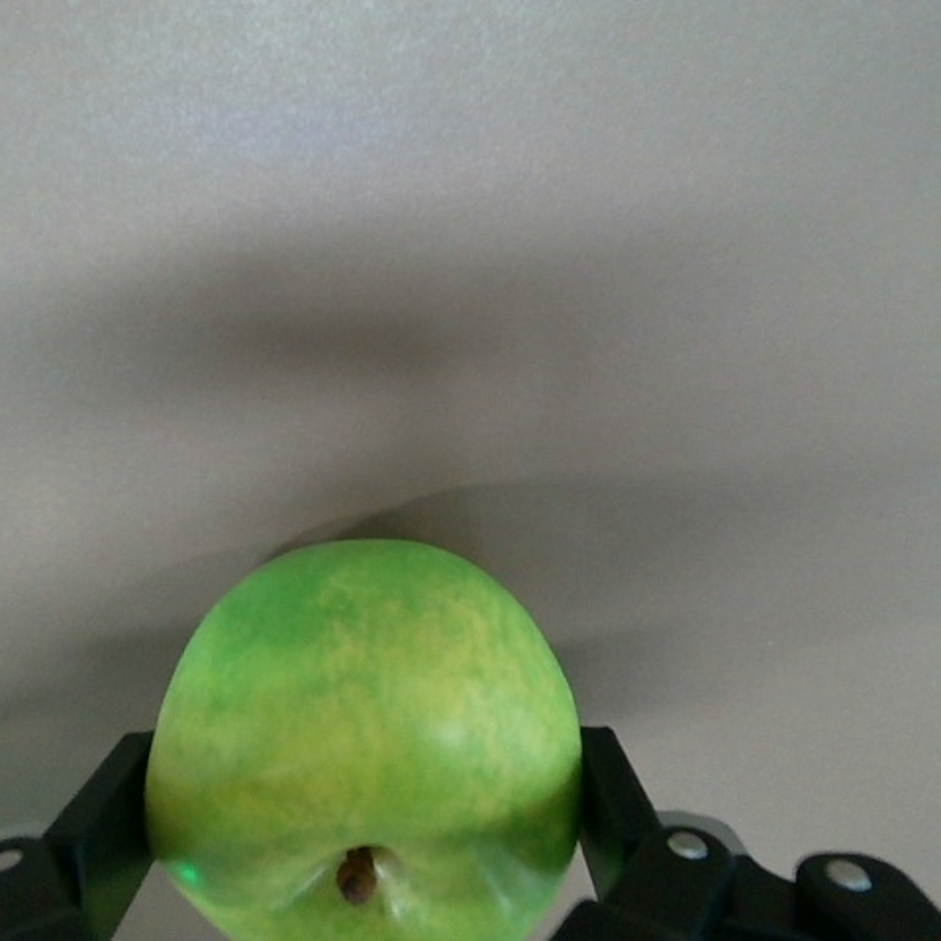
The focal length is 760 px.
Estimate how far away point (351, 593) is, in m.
0.127
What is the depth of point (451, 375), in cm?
15.9
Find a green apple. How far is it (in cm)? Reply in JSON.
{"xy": [365, 775], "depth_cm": 11.2}
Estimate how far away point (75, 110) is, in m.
0.136
